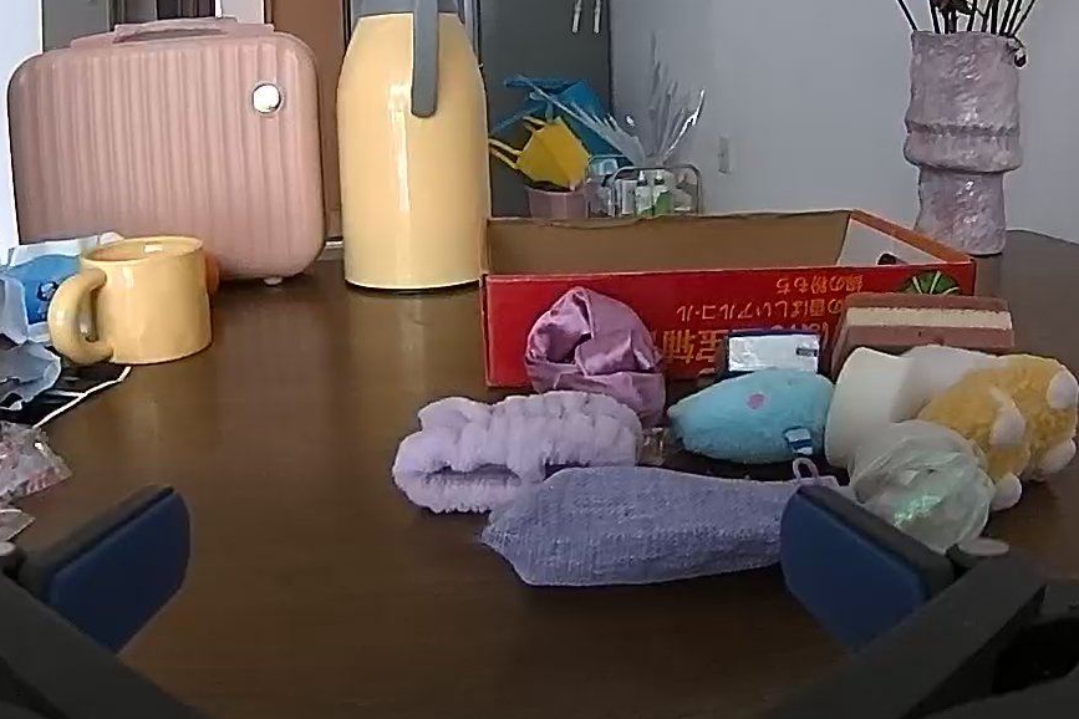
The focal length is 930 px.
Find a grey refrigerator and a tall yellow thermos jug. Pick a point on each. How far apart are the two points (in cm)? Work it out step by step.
Grey refrigerator: pixel (530, 5), depth ≈ 340.9 cm
Tall yellow thermos jug: pixel (413, 154), depth ≈ 81.1 cm
Difference across the image ≈ 89.9 cm
Depth difference = 340.9 − 81.1 = 259.8 cm
Straight-line distance = √(difference across the image² + depth difference²) = √(89.9² + 259.8²) = 274.9 cm
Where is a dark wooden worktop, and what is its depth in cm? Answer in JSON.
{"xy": [295, 428], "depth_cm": 51.4}
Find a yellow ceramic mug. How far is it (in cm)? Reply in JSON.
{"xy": [146, 300], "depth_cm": 62.8}
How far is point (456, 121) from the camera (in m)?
0.82
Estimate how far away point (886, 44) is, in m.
1.48
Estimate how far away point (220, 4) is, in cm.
507.0
